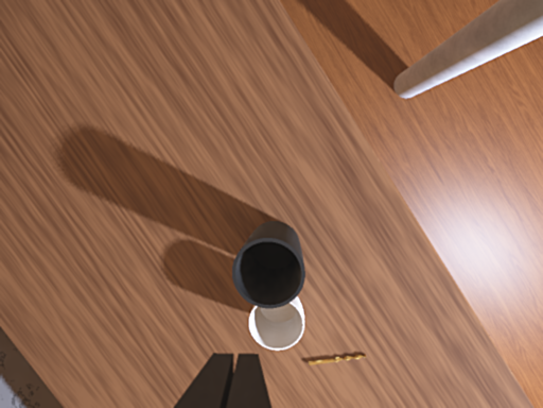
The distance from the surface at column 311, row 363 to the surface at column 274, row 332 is 2.7 in.
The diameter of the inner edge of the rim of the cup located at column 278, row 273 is 2.4 in.
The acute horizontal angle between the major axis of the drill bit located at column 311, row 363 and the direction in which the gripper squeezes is 11°.
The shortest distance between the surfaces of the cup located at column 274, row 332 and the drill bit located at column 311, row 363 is 2.2 in.
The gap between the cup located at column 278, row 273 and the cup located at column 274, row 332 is 0.4 in.
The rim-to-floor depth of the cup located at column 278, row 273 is 3.6 in.
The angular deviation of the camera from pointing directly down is 9°.
